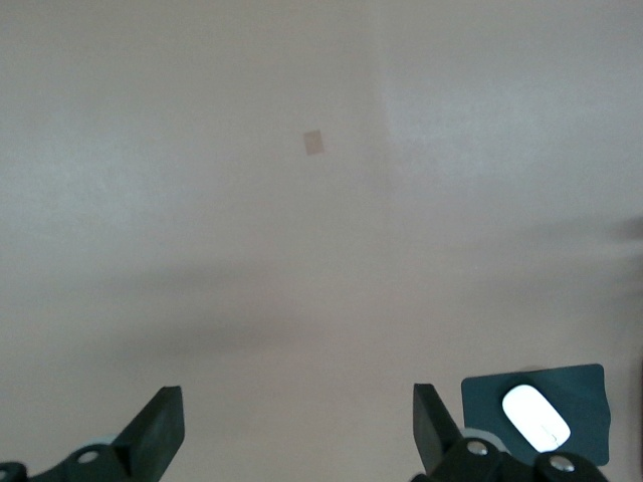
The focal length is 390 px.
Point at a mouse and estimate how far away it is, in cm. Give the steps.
Location: (527, 409)
Endpoints: (511, 390), (559, 446)
Size in pixels = √((559 - 511)² + (446 - 390)²) = 74 px
Real size ≈ 10.8 cm
Distance from the camera = focal length · real size / size in pixels = 390 · 10.8 / 74 = 56.9 cm
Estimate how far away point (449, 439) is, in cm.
11.3
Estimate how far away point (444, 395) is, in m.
0.56
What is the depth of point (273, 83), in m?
0.51
